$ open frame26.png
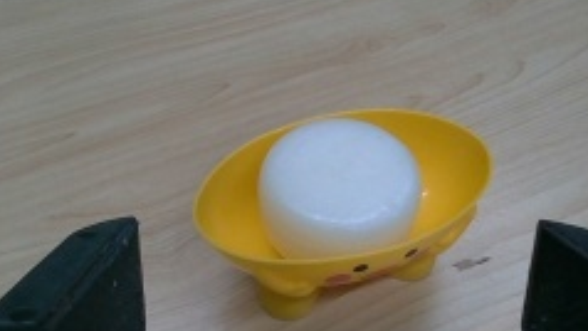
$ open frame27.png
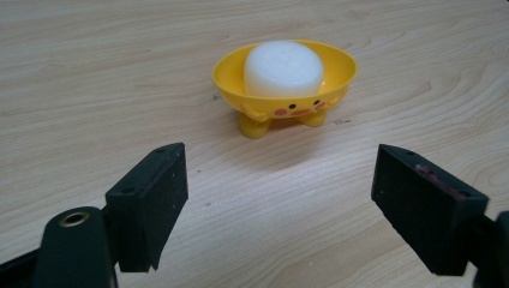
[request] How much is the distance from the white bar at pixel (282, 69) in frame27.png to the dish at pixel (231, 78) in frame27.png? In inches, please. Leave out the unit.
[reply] 1.9
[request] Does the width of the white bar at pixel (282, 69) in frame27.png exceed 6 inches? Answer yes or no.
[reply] No.
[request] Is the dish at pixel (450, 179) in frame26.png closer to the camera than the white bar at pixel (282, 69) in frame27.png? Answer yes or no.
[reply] No.
